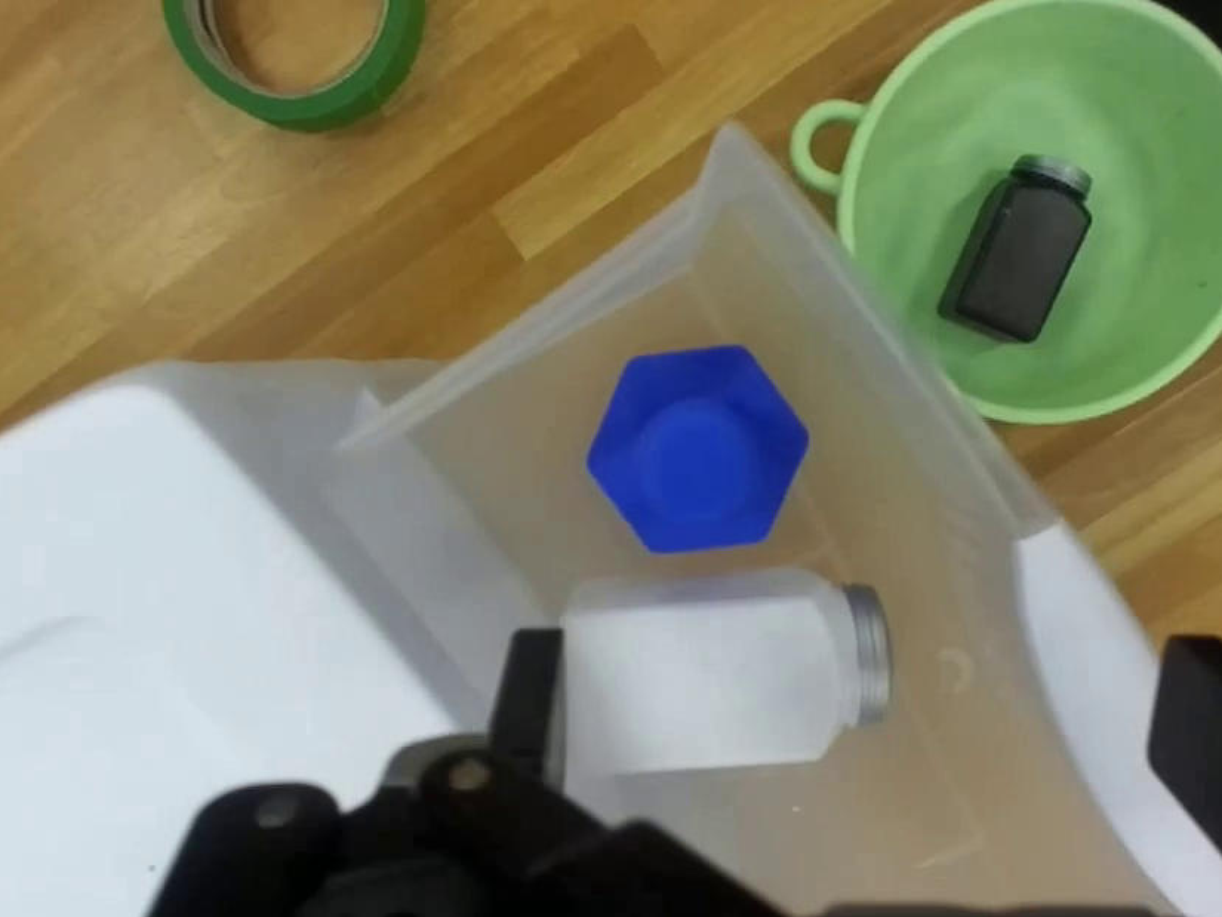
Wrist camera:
To pick up the black bottle near (1024, 255), how wide is it across? Use a full sentence.
Answer:
The span of the black bottle near (1024, 255) from edge to edge is 41 mm.
I'm curious how long the black bottle near (1024, 255) is. Use a full sentence.
Answer:
Along its longest axis, the black bottle near (1024, 255) measures 70 mm.
how far away is the grey-capped white seasoning bottle near (701, 676) from the lime-green bowl near (1166, 239)
Use a full sentence.
Answer:
The actual distance between the lime-green bowl and the grey-capped white seasoning bottle near (701, 676) is close to 339 mm.
How far would I have to move to get from the open drawer near (929, 799) to the table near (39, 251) in a straight line? Use a full sentence.
Answer:
A string stretched from the open drawer to the table would measure 440 mm.
Work out how far the table is from the camera's viewpoint. Use a full sentence.
Answer:
From where the picture was taken, the table is about 475 mm away.
